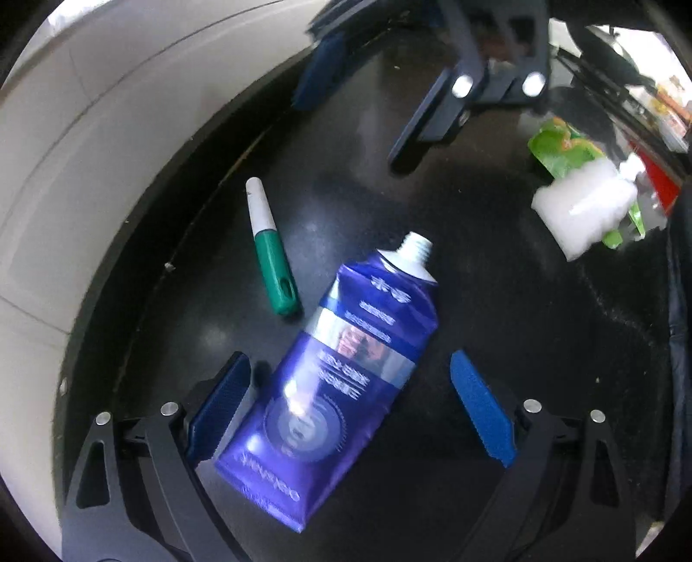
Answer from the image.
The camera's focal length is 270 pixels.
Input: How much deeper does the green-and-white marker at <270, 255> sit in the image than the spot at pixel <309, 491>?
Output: About 1.6 inches
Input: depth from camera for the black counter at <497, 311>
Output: About 5.0 inches
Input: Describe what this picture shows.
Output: Gripper fingers with blue pads hover over a black surface holding a crumpled blue tube, a green and white pen-like item, and some clutter at the right.
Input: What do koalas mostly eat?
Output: Koalas mostly eat eucalyptus leaves.
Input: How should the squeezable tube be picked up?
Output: Gently around the middle, without squeezing hard
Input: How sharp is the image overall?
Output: Somewhat soft and blurry
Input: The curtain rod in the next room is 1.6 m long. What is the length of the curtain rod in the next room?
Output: 1.6 m
